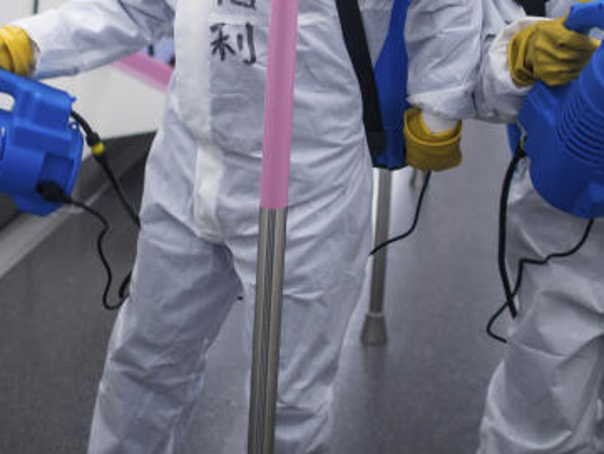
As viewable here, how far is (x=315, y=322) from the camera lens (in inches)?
91.0

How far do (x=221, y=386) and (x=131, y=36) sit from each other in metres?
1.38

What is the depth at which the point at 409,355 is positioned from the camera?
376 centimetres

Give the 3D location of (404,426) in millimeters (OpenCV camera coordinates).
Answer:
(284, 549, 3324)

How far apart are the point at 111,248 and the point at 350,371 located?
1.36 m

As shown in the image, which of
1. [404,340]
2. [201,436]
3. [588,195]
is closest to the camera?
[588,195]

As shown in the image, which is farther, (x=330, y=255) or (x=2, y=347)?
(x=2, y=347)

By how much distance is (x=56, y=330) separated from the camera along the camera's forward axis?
12.4 ft

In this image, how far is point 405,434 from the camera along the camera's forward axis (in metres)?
3.28

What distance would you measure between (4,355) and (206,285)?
1.41m

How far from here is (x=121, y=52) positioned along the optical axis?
8.07ft

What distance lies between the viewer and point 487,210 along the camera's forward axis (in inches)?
207

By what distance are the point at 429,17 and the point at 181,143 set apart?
55 centimetres

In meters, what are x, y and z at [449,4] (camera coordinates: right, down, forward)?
(0.29, -0.44, 2.26)

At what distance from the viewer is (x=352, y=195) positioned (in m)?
2.33

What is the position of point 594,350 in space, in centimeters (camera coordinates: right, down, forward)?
(58, 24, 237)

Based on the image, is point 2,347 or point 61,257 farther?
point 61,257

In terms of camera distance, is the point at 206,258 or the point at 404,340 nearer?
the point at 206,258

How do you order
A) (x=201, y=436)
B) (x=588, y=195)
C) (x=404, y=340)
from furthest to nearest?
1. (x=404, y=340)
2. (x=201, y=436)
3. (x=588, y=195)

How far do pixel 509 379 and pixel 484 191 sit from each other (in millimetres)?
3179

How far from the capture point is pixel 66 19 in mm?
2330

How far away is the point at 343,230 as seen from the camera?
7.62ft

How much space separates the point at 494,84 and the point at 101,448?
113cm
